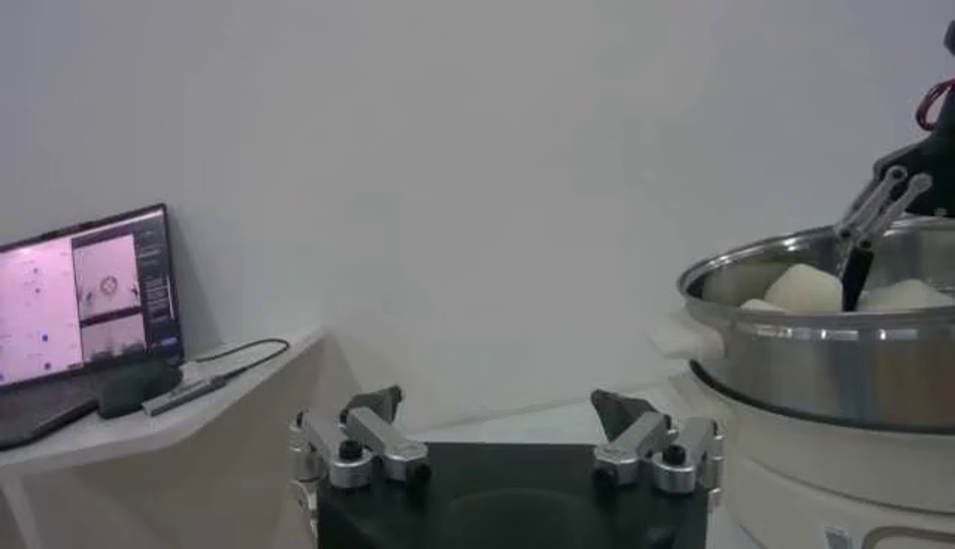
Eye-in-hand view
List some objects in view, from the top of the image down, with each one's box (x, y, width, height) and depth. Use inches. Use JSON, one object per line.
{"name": "laptop", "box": [0, 204, 184, 245], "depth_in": 30.7}
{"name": "metal steamer pot", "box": [679, 218, 276, 216], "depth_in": 11.4}

